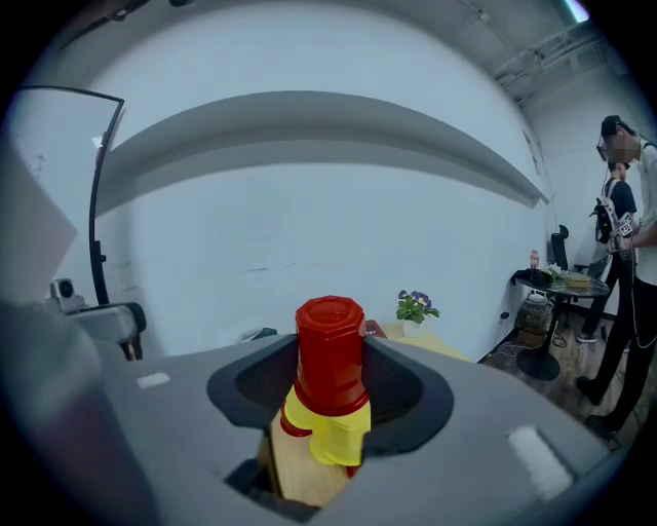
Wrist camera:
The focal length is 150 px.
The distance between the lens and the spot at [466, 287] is 659 millimeters.
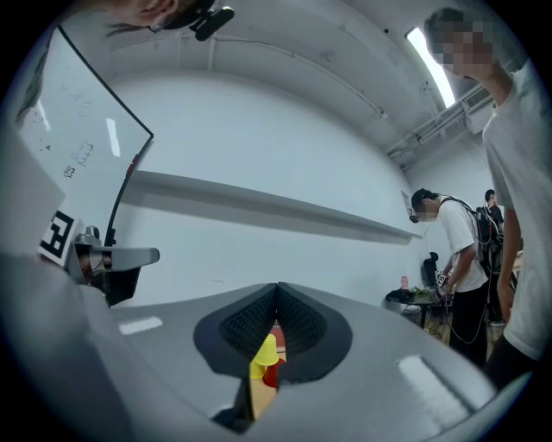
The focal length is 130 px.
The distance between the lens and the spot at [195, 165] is 606 millimeters.
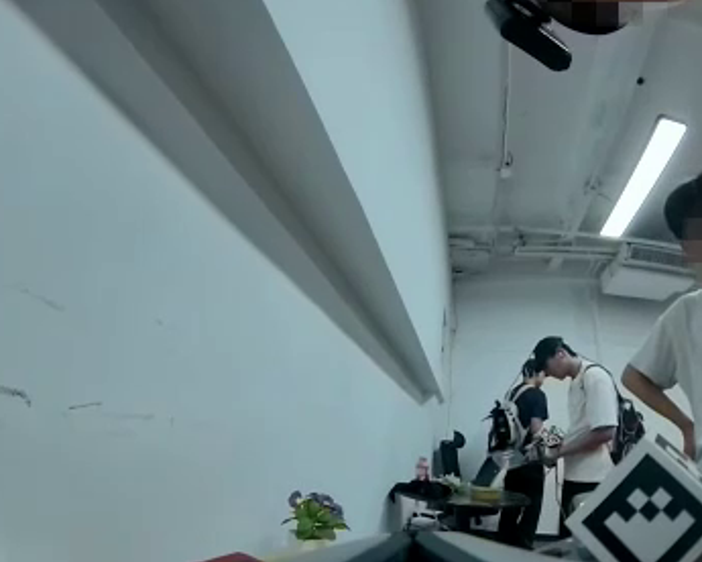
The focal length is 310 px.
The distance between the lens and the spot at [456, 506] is 1096 millimeters.
